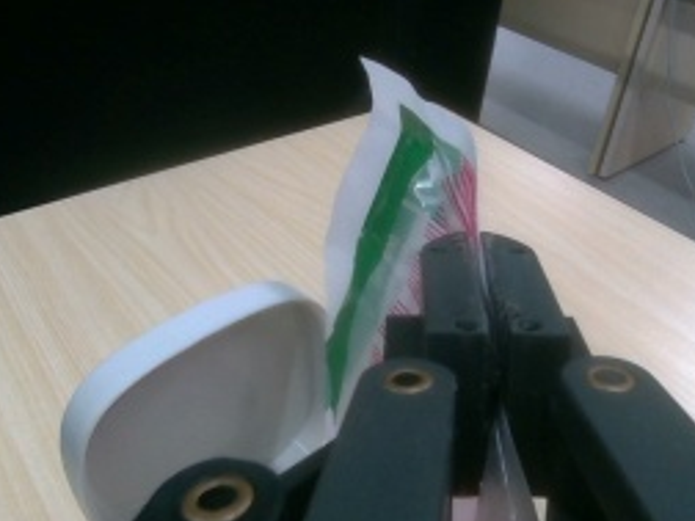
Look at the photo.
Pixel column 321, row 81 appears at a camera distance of 1044 mm.
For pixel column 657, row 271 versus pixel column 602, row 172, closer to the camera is pixel column 657, row 271.
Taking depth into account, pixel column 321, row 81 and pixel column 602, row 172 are 1223 mm apart.
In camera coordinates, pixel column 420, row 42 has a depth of 1360 mm.
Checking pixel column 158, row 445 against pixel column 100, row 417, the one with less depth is pixel column 100, row 417.
